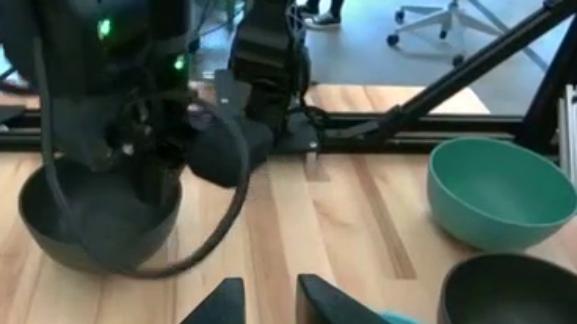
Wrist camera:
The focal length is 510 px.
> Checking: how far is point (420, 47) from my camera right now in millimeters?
3076 mm
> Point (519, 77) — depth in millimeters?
2904 mm
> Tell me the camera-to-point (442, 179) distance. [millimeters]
616 mm
